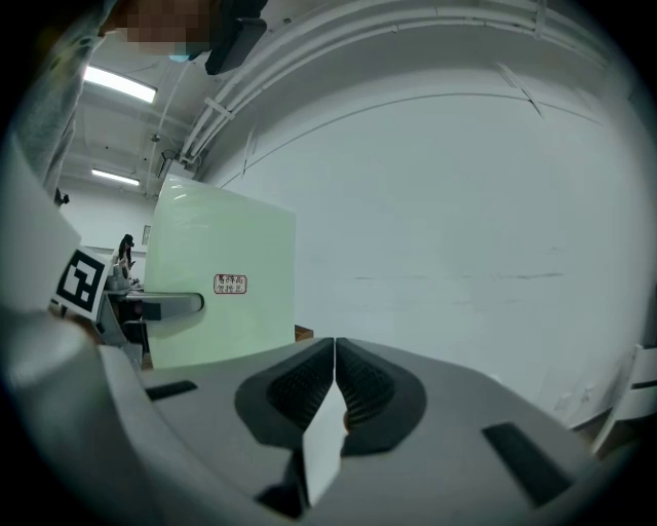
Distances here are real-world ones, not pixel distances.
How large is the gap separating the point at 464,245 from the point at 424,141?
1.876ft

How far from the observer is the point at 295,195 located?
0.98 m

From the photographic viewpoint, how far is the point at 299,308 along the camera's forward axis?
887 millimetres

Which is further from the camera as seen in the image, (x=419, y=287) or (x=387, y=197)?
(x=387, y=197)

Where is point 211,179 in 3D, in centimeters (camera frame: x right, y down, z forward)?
(-192.9, -132.5, 196.2)

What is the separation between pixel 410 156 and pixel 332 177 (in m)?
0.45

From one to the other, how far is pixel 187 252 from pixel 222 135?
356.9cm

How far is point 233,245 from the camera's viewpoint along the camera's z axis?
0.747 feet

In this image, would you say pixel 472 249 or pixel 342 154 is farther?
pixel 342 154

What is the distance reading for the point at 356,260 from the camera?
0.75 meters

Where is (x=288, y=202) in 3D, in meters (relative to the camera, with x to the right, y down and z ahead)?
(-0.293, -0.402, 1.007)

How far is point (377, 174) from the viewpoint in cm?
73.2

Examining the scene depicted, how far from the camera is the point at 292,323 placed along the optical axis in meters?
0.30

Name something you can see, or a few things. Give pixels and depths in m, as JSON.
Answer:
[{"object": "pack", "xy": [222, 278], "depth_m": 0.212}]

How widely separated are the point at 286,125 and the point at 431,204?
4.846 ft

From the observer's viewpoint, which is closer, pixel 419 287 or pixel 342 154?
pixel 419 287

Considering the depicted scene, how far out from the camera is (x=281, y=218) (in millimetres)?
295

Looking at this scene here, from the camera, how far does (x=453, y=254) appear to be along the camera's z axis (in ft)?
1.80
